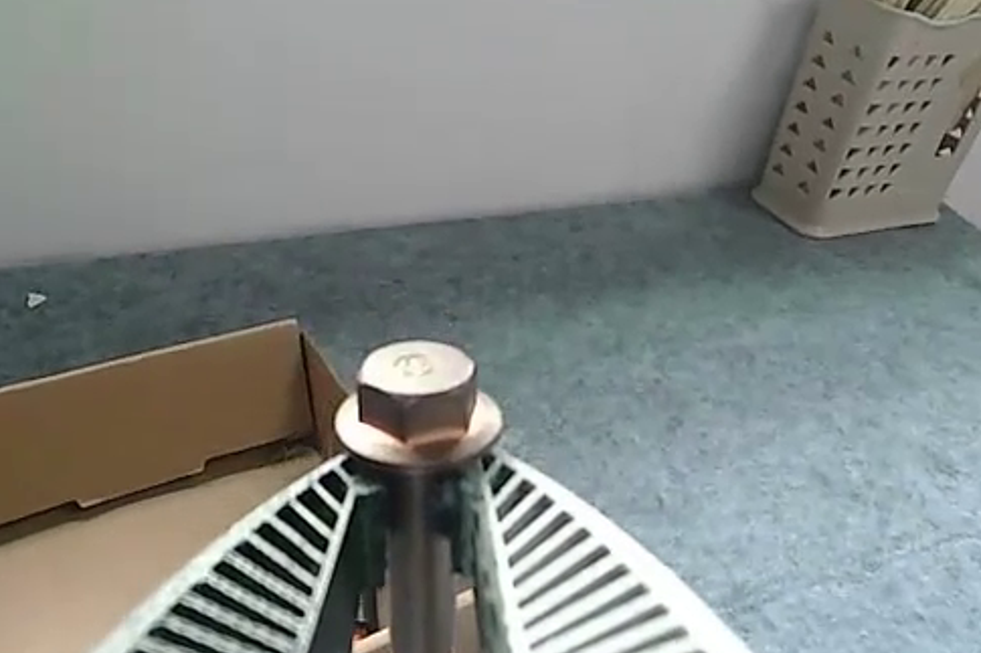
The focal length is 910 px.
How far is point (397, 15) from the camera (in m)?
0.491
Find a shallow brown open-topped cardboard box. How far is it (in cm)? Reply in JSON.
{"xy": [59, 494], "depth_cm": 34.7}
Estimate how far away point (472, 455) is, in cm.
12.1
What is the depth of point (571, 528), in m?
0.108
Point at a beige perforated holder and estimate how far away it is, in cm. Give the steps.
Pixel: (897, 89)
Opposite edges: (819, 235), (928, 18)
Apparent size = √((928 − 819)² + (235 − 18)²) = 243 px
Physical size ≈ 15.4 cm
Distance from the camera = focal length × physical size ÷ apparent size = 910 × 15.4 ÷ 243 = 57.7 cm
